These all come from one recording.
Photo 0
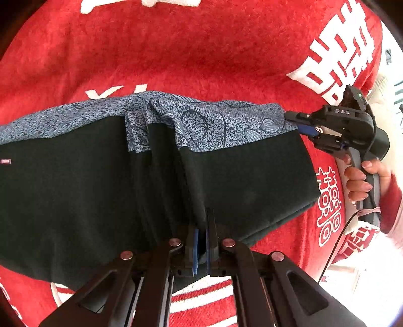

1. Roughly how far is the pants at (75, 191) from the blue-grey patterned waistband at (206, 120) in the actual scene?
13.9 cm
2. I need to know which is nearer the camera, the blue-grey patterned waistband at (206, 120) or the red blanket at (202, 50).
the blue-grey patterned waistband
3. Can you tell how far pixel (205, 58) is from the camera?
17.9 cm
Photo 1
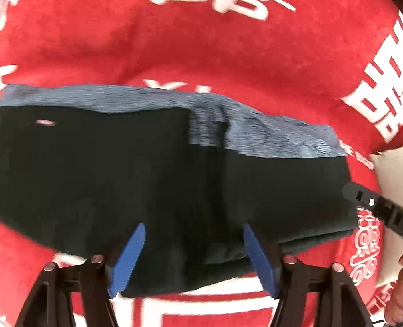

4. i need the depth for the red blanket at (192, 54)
21.0 cm
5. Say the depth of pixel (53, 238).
10.8 cm
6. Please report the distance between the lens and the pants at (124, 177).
14.7 cm
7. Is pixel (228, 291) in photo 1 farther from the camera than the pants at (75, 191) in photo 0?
yes
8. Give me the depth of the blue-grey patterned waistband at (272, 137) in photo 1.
17.0 cm
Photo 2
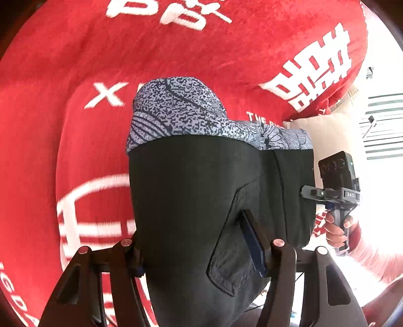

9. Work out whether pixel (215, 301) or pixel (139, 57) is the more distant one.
pixel (139, 57)
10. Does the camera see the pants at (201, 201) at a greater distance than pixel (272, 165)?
no
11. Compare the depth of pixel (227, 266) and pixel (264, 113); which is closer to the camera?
pixel (227, 266)
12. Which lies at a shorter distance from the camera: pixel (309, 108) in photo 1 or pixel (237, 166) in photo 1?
pixel (237, 166) in photo 1
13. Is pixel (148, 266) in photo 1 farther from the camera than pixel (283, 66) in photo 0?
no
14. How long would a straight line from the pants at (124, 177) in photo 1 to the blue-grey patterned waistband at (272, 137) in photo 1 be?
15.0 cm
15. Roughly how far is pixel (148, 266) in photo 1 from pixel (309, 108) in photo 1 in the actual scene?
34.1 cm
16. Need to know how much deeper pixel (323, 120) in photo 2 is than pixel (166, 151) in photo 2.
33.4 cm
